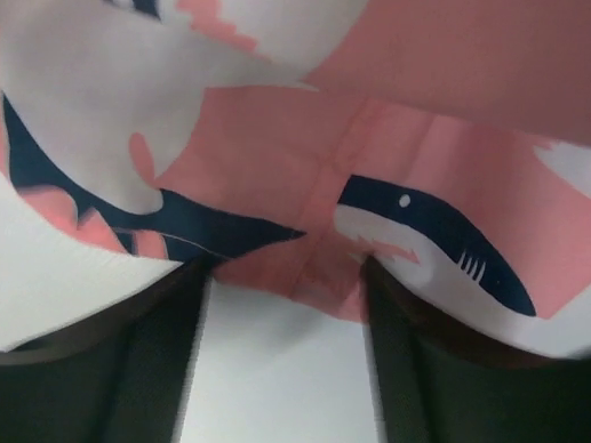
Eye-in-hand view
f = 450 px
Operator: If I'm looking through this camera, how far away is point [388, 220], in inches? No need to be exact. Number only.
Robot: 5
Operator: Of point [16, 58] and point [127, 228], which lies nearer to the camera?
Robot: point [16, 58]
Operator: Which is closer to the camera if you compare point [168, 128] and point [326, 379]?
Robot: point [168, 128]
Operator: Let me know the depth of point [478, 226]. Answer in inches. No need to be exact. Number only.
Robot: 5
Operator: please estimate depth for point [31, 17]
Answer in inches. No need to be exact. Number only.
Robot: 5
